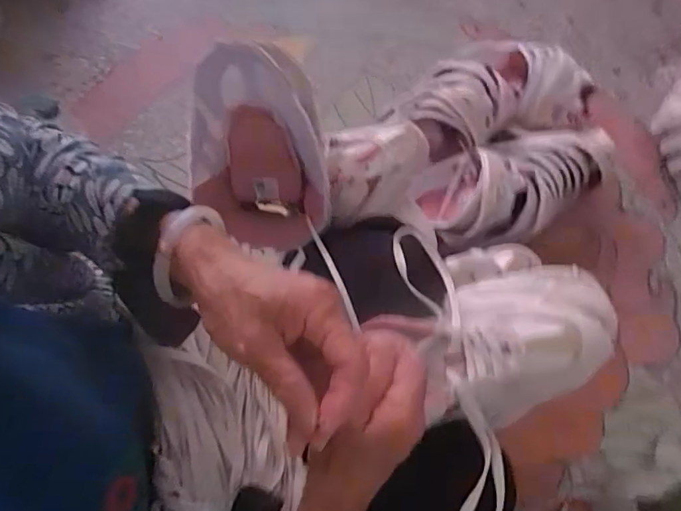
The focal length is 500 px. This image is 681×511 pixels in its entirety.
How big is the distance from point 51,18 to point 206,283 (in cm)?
105.4

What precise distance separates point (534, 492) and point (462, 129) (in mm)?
630

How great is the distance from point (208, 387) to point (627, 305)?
35.65 inches

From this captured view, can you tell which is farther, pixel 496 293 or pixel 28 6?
pixel 28 6

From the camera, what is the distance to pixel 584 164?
3.162 ft

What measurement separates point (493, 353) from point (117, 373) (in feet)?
1.00

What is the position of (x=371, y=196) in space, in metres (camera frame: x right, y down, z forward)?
(0.040, -0.077, 0.665)

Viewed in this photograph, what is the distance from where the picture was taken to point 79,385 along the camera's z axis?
314 millimetres

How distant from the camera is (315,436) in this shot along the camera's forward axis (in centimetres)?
27.2

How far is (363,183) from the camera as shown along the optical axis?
2.090ft

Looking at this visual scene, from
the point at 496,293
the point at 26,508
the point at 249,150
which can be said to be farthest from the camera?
the point at 249,150

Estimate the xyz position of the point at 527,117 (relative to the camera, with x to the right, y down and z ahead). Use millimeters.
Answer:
(382, -281, 1040)

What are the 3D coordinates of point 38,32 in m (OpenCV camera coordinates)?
(-0.618, -0.455, 1.023)

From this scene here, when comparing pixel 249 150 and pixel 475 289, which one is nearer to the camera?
pixel 475 289

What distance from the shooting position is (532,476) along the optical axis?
88.2 cm

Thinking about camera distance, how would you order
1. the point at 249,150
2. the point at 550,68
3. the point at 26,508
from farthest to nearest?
the point at 550,68 → the point at 249,150 → the point at 26,508

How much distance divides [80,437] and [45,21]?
1052 millimetres

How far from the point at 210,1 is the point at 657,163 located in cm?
104.2

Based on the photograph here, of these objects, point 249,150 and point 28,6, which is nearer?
point 249,150

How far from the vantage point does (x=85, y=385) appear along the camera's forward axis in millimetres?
319

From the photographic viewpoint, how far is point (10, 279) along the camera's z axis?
0.31 metres

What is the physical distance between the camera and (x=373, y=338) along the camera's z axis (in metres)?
0.34

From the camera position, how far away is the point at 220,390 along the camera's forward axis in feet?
1.33
